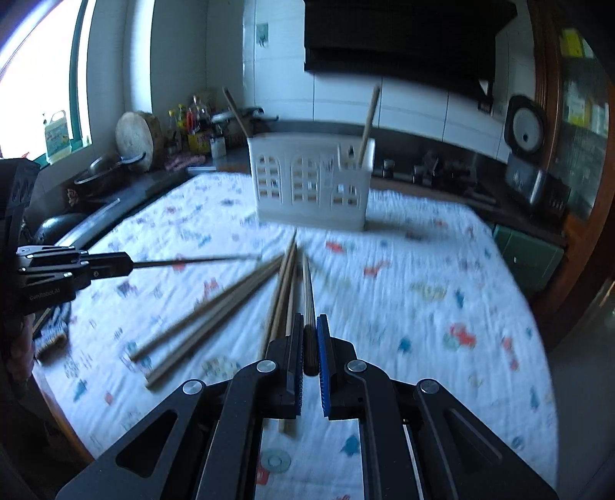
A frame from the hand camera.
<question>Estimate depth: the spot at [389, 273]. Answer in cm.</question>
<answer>29.5 cm</answer>
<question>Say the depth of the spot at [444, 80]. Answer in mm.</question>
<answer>681 mm</answer>
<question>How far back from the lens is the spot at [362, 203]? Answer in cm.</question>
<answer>34.7 cm</answer>
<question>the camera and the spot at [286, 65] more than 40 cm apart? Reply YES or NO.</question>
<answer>YES</answer>
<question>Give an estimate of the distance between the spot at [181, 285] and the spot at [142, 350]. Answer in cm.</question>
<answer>10.2 cm</answer>
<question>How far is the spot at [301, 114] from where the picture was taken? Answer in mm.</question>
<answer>1037 mm</answer>
